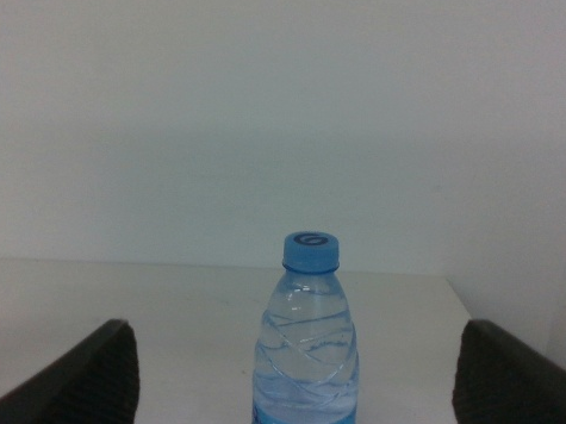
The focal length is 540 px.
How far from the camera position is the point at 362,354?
48.6cm

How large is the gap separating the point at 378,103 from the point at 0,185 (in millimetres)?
447

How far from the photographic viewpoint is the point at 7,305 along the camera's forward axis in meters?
0.550

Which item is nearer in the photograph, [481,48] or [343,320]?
[343,320]

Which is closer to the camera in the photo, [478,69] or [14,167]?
[478,69]

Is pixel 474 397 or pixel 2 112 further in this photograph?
pixel 2 112

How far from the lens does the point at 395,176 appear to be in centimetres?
61.7

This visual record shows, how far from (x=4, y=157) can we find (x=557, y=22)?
619 mm

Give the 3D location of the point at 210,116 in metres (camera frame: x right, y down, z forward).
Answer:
(-0.081, -0.106, 0.595)

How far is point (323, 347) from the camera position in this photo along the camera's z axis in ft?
0.982

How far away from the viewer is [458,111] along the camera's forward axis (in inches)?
23.32

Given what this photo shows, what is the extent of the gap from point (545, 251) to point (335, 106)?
30.3 cm

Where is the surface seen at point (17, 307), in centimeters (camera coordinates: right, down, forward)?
(-27.2, 9.8, 54.5)

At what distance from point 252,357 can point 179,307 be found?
0.393 feet

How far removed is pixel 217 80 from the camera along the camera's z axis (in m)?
0.581

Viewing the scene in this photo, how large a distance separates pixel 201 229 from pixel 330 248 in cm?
36.1

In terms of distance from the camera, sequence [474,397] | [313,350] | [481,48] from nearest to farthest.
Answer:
[474,397] → [313,350] → [481,48]

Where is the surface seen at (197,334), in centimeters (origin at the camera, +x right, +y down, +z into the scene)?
(-8.2, 11.7, 51.2)

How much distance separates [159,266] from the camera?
2.170 ft

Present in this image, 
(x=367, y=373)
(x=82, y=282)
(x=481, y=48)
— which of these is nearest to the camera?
(x=367, y=373)

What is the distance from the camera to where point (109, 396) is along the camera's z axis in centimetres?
10.0

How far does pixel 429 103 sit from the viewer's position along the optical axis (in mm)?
589

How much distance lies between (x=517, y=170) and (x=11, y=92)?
57.0cm
